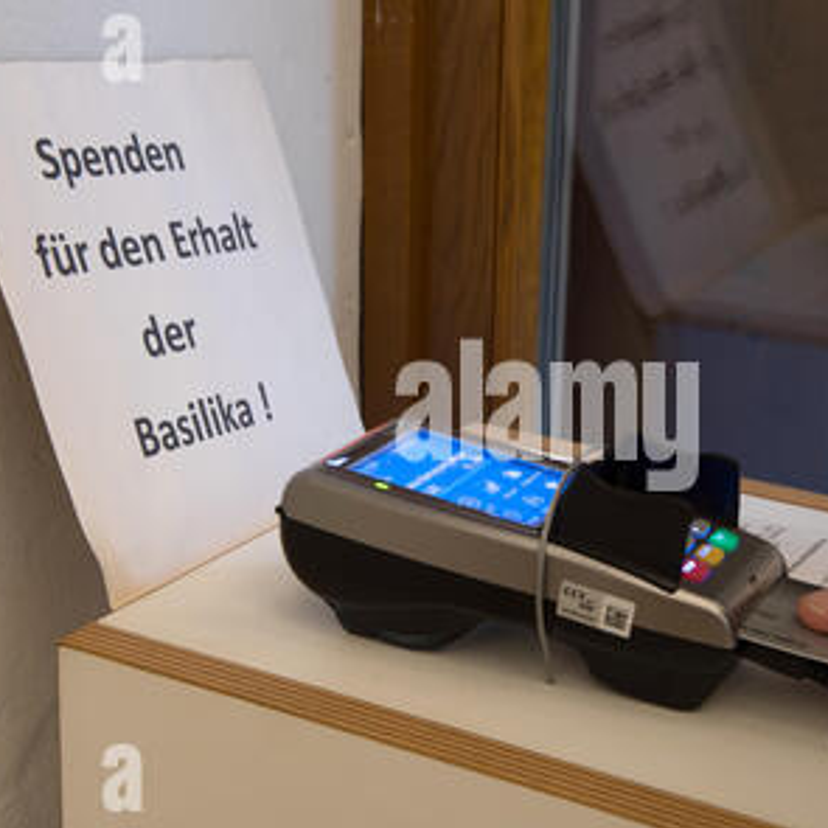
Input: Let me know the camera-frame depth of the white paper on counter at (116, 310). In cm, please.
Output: 85.7 cm, roughly.
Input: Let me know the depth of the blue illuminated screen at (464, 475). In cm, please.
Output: 81.0 cm, roughly.
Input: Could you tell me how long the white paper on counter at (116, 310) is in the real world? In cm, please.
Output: My estimate is 19.0 cm.
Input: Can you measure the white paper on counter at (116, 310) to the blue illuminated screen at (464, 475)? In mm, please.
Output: About 152 mm, straight-line.
